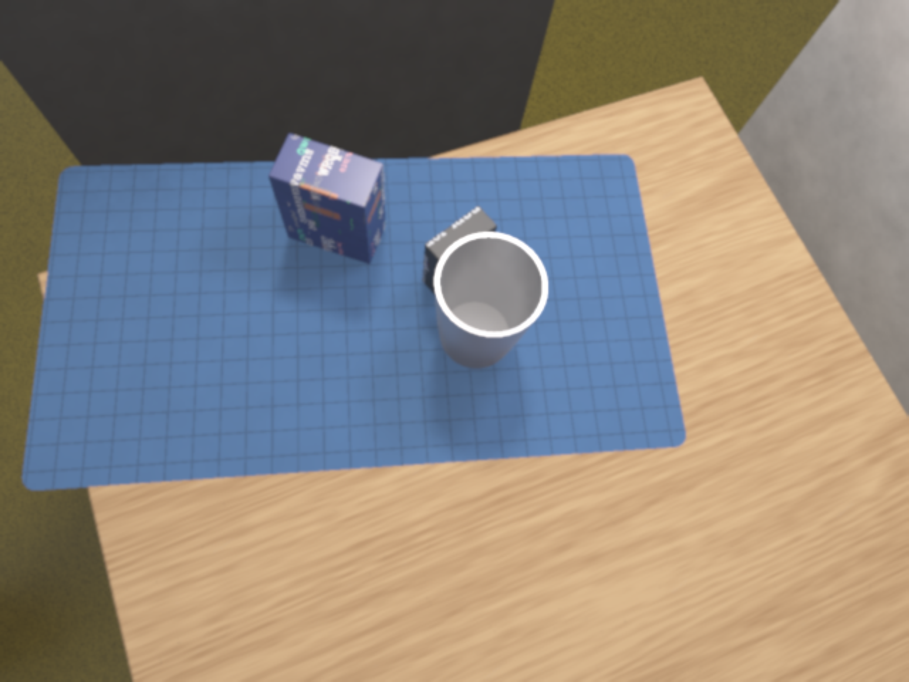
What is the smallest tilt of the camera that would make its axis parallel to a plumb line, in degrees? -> About 20 deg.
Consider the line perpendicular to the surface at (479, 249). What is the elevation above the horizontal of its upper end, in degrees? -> About 3 deg.
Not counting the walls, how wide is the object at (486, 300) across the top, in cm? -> About 8.1 cm.
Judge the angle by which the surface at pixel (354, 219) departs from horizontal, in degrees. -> About 90 deg.
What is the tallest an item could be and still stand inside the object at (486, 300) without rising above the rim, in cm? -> About 11.3 cm.
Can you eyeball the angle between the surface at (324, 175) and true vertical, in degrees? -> About 90 deg.
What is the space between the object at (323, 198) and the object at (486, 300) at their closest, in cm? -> About 7.8 cm.
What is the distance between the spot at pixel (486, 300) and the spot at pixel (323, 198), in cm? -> About 17.7 cm.
